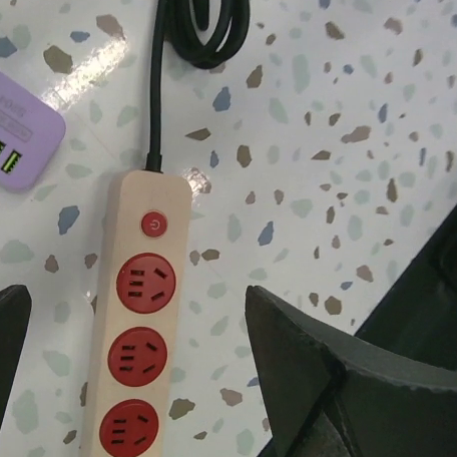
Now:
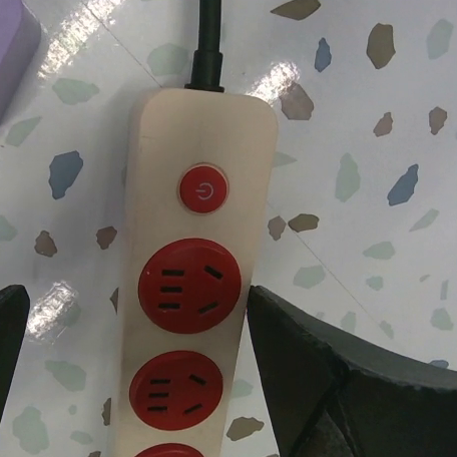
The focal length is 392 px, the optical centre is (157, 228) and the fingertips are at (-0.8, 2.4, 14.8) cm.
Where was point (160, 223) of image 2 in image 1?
[130, 243]
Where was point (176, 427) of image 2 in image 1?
[138, 384]
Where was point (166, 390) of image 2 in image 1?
[132, 354]
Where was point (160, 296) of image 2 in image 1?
[130, 287]
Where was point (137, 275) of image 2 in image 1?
[116, 274]
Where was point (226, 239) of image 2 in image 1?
[167, 254]
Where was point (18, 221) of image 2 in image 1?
[36, 248]
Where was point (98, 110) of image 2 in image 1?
[90, 183]
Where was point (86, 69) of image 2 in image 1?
[85, 160]
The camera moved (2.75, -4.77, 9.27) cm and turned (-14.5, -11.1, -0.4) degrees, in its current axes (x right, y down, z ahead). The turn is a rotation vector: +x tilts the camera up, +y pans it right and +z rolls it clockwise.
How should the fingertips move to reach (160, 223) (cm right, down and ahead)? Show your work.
In image 1: (130, 243)
Lens distortion: small
Without the rotation = (130, 243) rotated by (14.5, 11.1, 0.4) degrees = (207, 142)
Shift in y = 142 - 223 = -81 px
Pixels from centre = 142 - 228 = -86 px
Depth = (focal length * move down - pixels from centre * move ahead) / shift = (392 * (-4.77) - (-86) * 9.27) / (-81) = (-1869.84 - (-797.22)) / (-81) = -1072.62 / (-81) = 13.2 cm
Right of the camera = (x - centre x) * depth / focal length = (160 - 157) * 13.2 / 392 = 0.1 cm
Down from the camera = (y - centre y) * depth / focal length = (223 - 228) * 13.2 / 392 = -0.2 cm
Offset = (right, down, depth) - fingertips = (0.1, -0.2, 13.2) - (-0.8, 2.4, 14.8) = (0.9, -2.6, -1.6) cm
Between the fingers? no
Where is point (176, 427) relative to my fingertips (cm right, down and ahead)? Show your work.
In image 1: (138, 384)
Lens distortion: small
Without the rotation = (138, 384) rotated by (14.5, 11.1, 0.4) degrees = (213, 278)
Shift in y = 278 - 427 = -149 px
Pixels from centre = 278 - 228 = 50 px
Depth = (focal length * move down - pixels from centre * move ahead) / shift = (392 * (-4.77) - 50 * 9.27) / (-149) = (-1869.84 - 463.5) / (-149) = -2333.34 / (-149) = 15.7 cm
Right of the camera = (x - centre x) * depth / focal length = (176 - 157) * 15.7 / 392 = 0.8 cm
Down from the camera = (y - centre y) * depth / focal length = (427 - 228) * 15.7 / 392 = 8.0 cm
Offset = (right, down, depth) - fingertips = (0.8, 8.0, 15.7) - (-0.8, 2.4, 14.8) = (1.6, 5.6, 0.9) cm
Between the fingers? no
